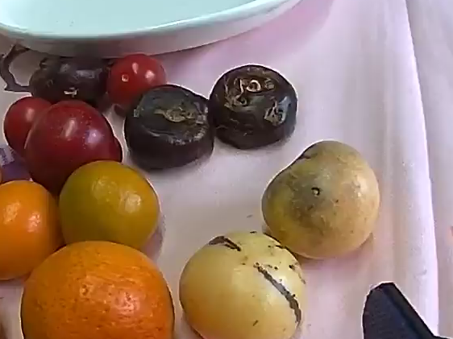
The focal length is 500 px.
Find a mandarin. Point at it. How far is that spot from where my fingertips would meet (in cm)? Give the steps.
Where the fingertips would meet: at (170, 287), depth ≈ 12.9 cm
Mandarin: at (93, 304), depth ≈ 13.2 cm
Ahead = object depth - fingertip depth = 13.2 - 12.9 = 0.3 cm
Right of the fingertips ≈ -2.1 cm
Down from the fingertips ≈ 0.6 cm
Distance = √(ahead² + right² + down²) = √(0.3² + (-2.1)² + 0.6²) = 2.2 cm
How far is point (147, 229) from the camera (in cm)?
17.8
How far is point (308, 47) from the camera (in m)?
0.277
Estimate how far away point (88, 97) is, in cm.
24.2
